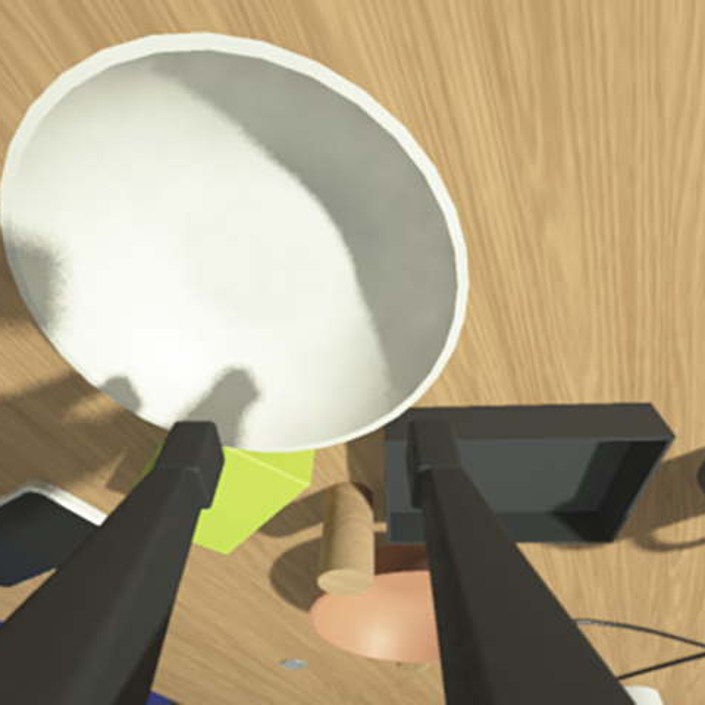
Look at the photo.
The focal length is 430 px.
<question>fingertips to the bowl @ (x=384, y=611), forward component along the gripper's axis only?</question>
<answer>7.6 cm</answer>
<question>what sideways move puts the gripper in line with the tray @ (x=539, y=473)?</question>
<answer>11.3 cm right</answer>
<question>In a straight line, how far is the bowl @ (x=234, y=241) from the fingertips?</question>
<answer>9.0 cm</answer>
<question>teleop check: sideways distance from claw to the bowl @ (x=384, y=611)?</question>
<answer>3.2 cm right</answer>
<question>Must the jaws be moved left so they line up with the phone @ (x=15, y=535)?</question>
<answer>Yes</answer>
<question>Which is closest to the gripper fingers — the cylinder @ (x=347, y=541) or pixel (x=259, y=112)?</question>
<answer>Pixel (x=259, y=112)</answer>
